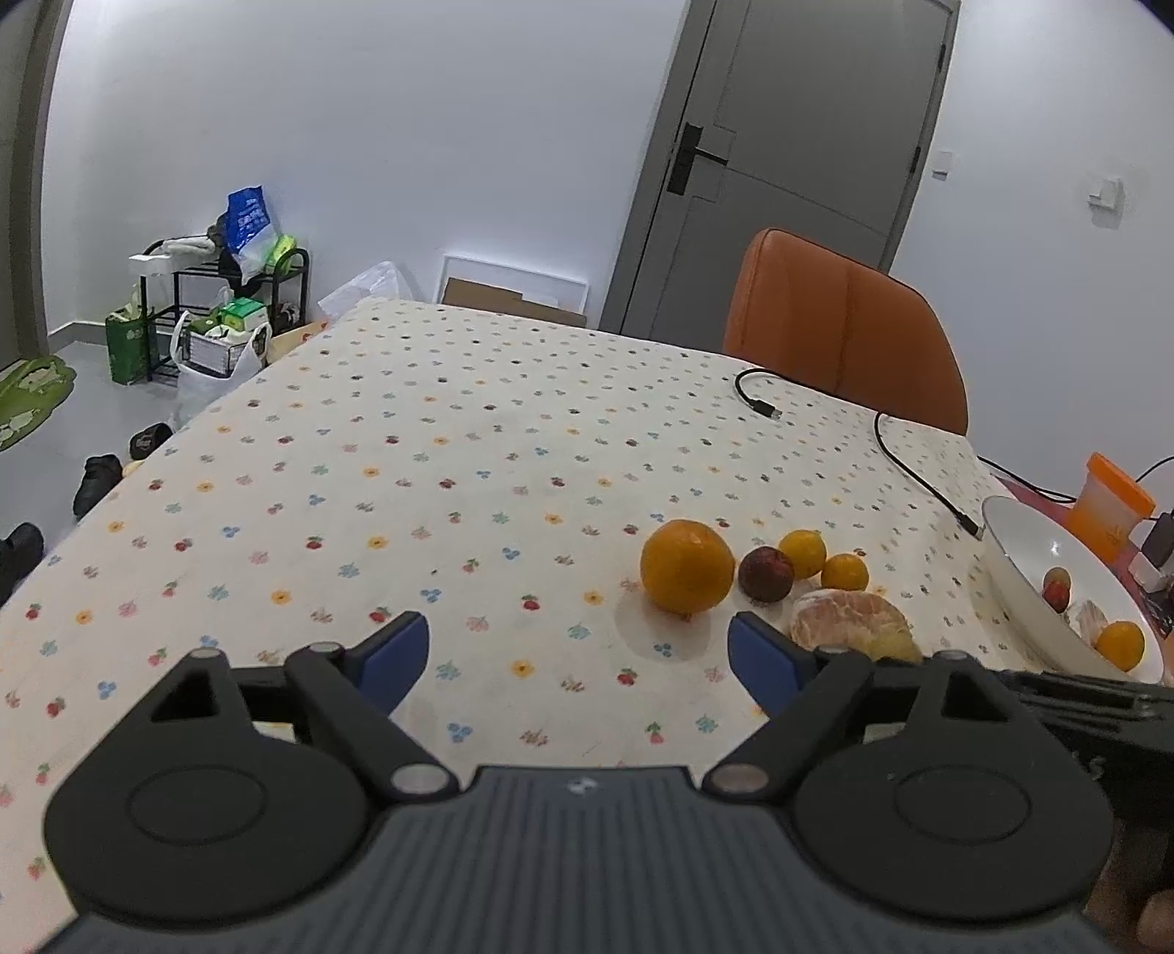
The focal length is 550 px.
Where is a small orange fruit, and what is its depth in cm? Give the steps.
Position in the image: (687, 564)
Endpoints: (641, 556), (733, 579)
Size in the image = √((733 - 641)² + (579 - 556)²) = 95 px
Actual size ≈ 3.8 cm
Depth = focal length · actual size / size in the image = 550 · 3.8 / 95 = 22.0 cm
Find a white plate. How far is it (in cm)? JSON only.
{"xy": [1025, 541], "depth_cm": 33.1}
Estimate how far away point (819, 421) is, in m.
0.455
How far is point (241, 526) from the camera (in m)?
0.190
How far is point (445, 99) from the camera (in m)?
1.282
